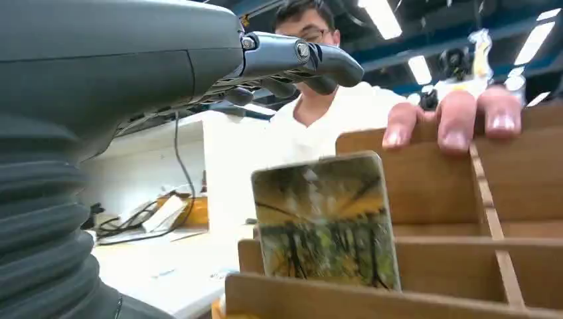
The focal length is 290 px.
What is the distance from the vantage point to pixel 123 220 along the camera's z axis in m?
0.695
